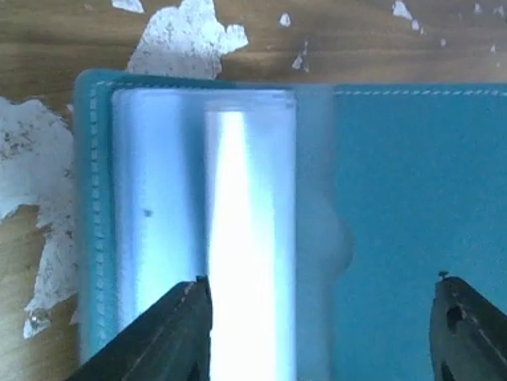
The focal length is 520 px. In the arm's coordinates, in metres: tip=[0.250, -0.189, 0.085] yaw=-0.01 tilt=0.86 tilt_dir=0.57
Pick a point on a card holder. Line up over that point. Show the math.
Card holder: pixel (412, 171)
Where the gripper would land: (190, 263)
Offset right in the picture ~ 0.061 m
Offset up in the picture ~ 0.020 m
Picture right, in the arm's axes = (cos(yaw), sin(yaw)) = (cos(-0.01), sin(-0.01)) = (1.000, -0.010)
Picture up, in the arm's axes = (-sin(yaw), cos(yaw)) = (0.010, 1.000)
Move = offset right * picture right + offset up * picture up = 0.061 * (1.000, -0.010) + 0.020 * (0.010, 1.000) = (0.061, 0.019) m
Target = tip + move = (0.250, -0.189) + (0.061, 0.019) = (0.311, -0.170) m
Length of the move = sqrt(0.061**2 + 0.019**2) = 0.064 m
Lined up before the move (within 0.02 m)? 0.064 >= 0.02, so no
